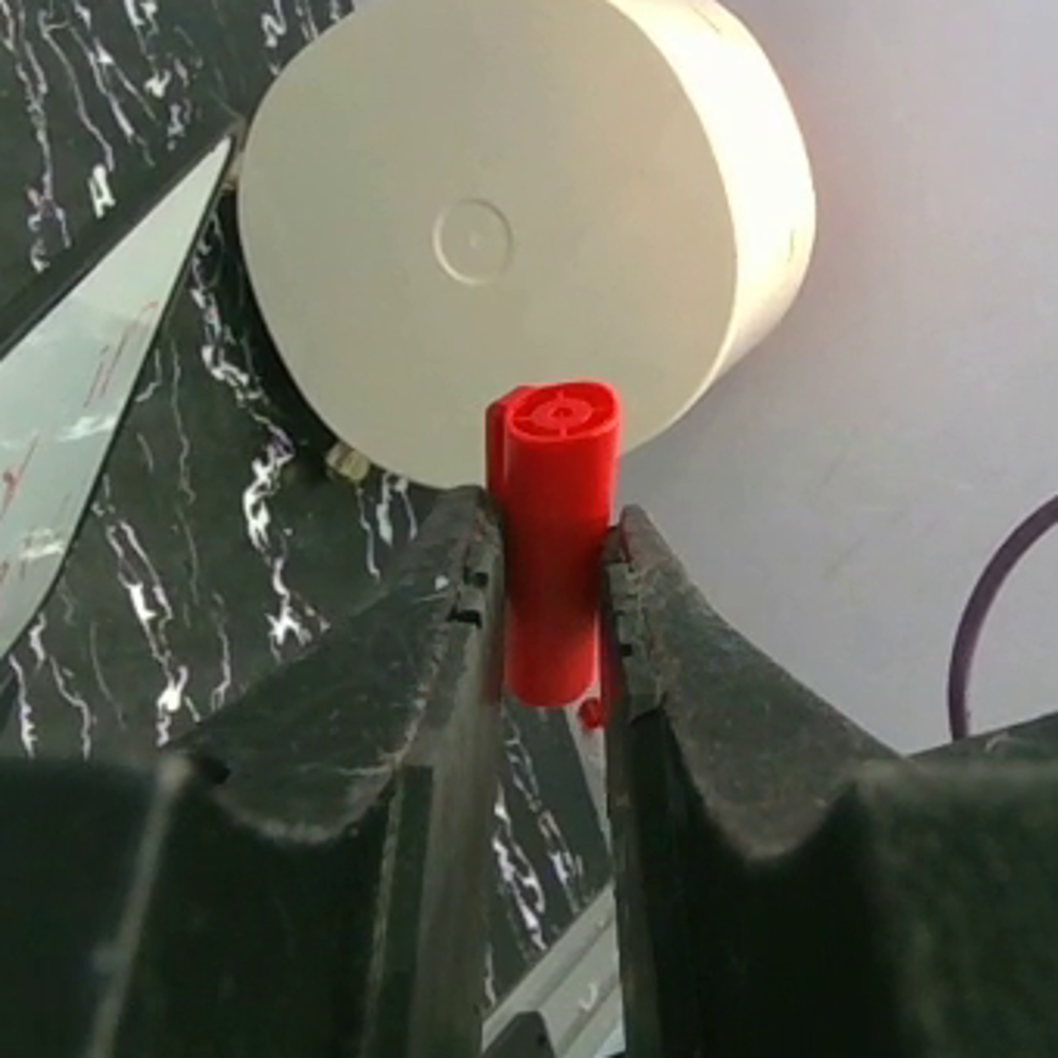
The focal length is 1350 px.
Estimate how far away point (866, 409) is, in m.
0.78
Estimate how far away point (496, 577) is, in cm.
12.0
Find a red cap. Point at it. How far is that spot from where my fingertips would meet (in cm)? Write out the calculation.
Where the fingertips would meet: at (548, 532), depth ≈ 14.9 cm
Red cap: at (552, 421), depth ≈ 13.1 cm
Forward = object depth − fingertip depth = 13.1 − 14.9 = -1.8 cm
Right of the fingertips ≈ 0.1 cm
Down from the fingertips ≈ -1.3 cm
Total distance = √(forward² + right² + down²) = √((-1.8)² + 0.1² + (-1.3)²) = 2.2 cm
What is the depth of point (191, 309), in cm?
61.4
